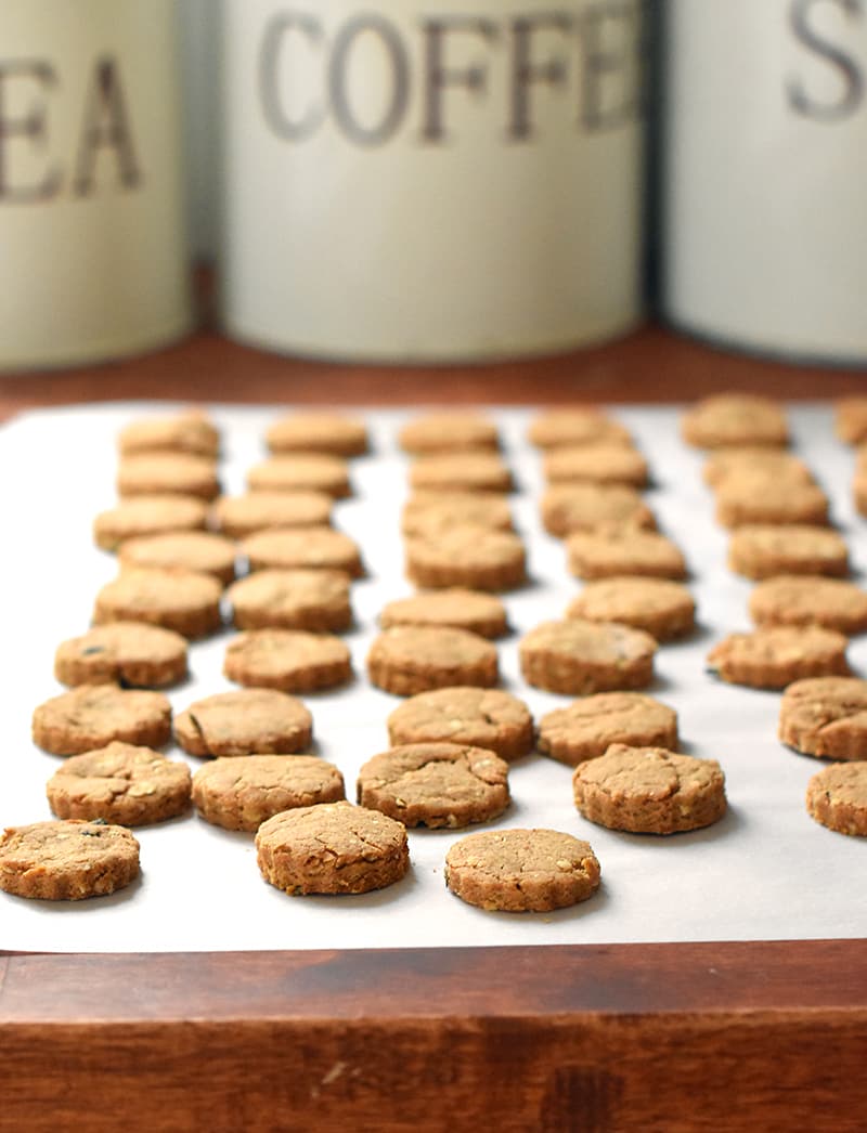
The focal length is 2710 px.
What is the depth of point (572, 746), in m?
0.589
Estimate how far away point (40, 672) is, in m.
0.637
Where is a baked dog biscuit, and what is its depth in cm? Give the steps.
Position in the image: (649, 791)
Opposite edges: (572, 786), (724, 794)
Size in the image = sqrt((724 - 572)^2 + (794 - 786)^2) = 152 px
Actual size ≈ 3.1 cm
Depth = focal length * actual size / size in the image = 2710 * 3.1 / 152 = 55.3 cm
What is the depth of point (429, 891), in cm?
53.0
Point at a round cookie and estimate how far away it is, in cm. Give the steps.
Position in the image: (521, 870)
Opposite edges: (445, 869), (598, 871)
Size in the image = sqrt((598 - 445)^2 + (871 - 869)^2) = 153 px
Actual size ≈ 3.0 cm
Depth = focal length * actual size / size in the image = 2710 * 3.0 / 153 = 53.1 cm
